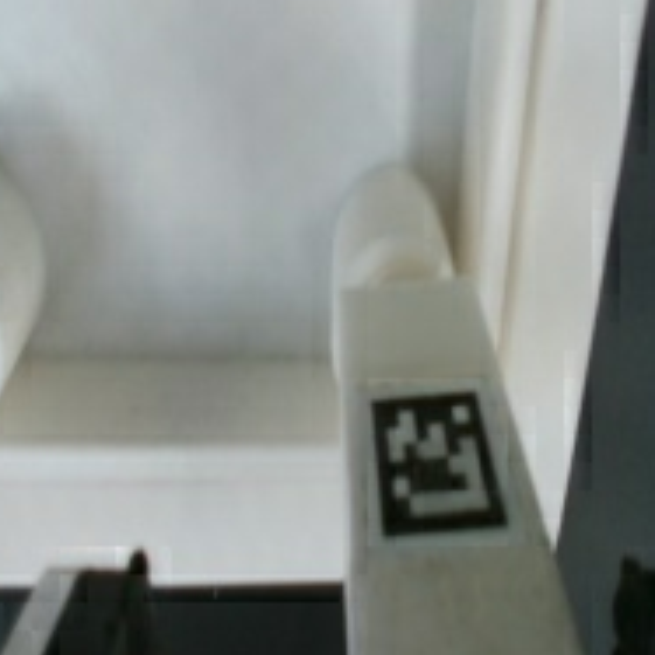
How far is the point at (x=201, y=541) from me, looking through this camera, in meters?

It's 0.160m away.

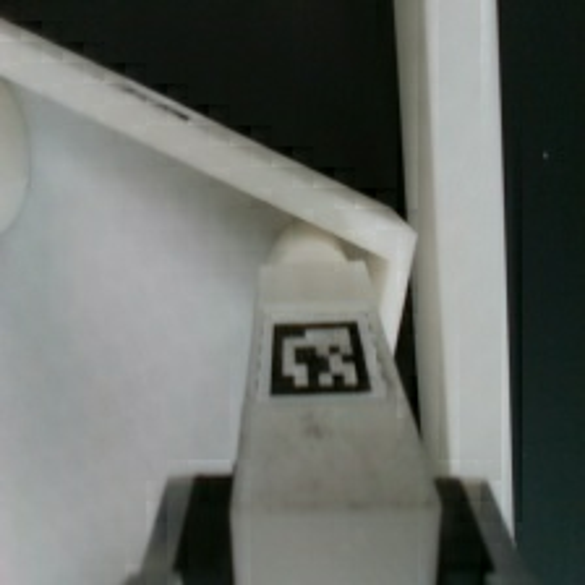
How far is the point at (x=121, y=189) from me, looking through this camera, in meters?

It's 0.145m away.

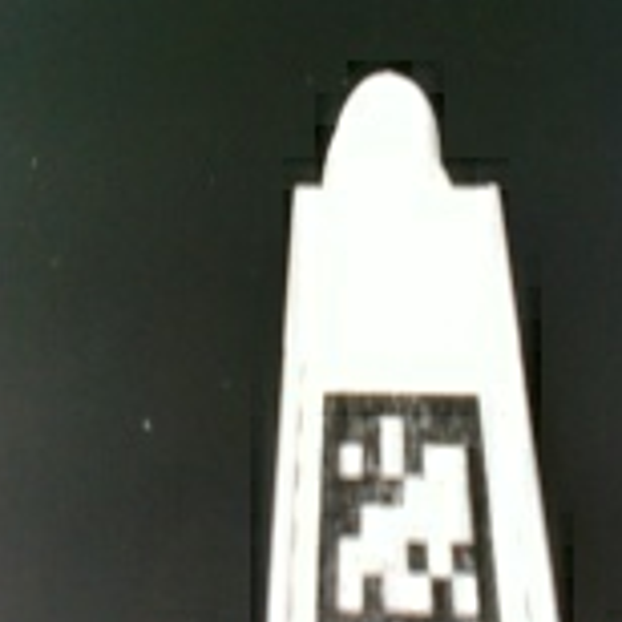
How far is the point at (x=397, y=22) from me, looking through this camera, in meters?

It's 0.173m away.

